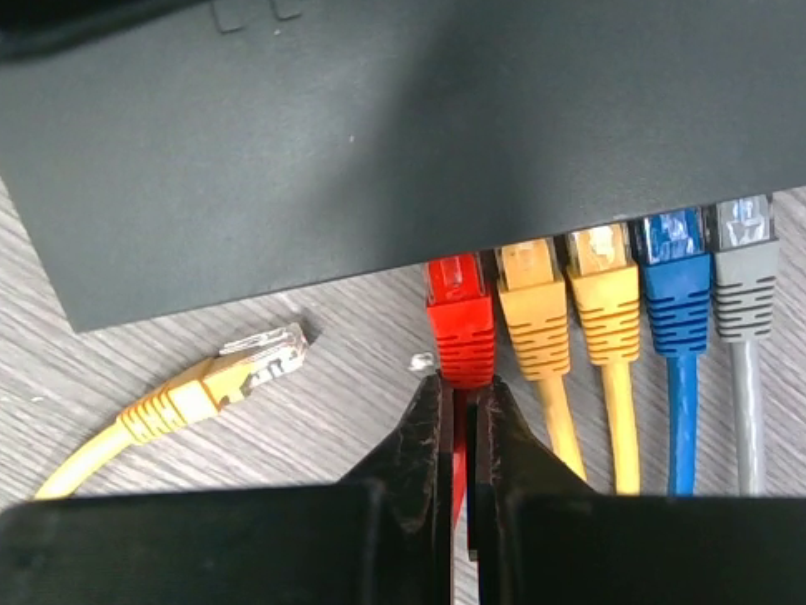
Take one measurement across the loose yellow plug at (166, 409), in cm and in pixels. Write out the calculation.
Physical size ≈ 1.0 cm
Opposite edges: (155, 390), (178, 430)
Size in the image = sqrt((178 - 155)^2 + (430 - 390)^2) = 46 px
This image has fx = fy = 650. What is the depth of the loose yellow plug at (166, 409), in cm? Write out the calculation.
Depth = focal length * physical size / size in the image = 650 * 1.0 / 46 = 14.1 cm
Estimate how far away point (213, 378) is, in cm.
13.9
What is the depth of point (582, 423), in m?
0.160
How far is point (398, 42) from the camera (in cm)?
10.2
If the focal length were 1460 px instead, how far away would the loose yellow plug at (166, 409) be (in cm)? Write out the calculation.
Depth = focal length * physical size / size in the image = 1460 * 1.0 / 46 = 31.7 cm
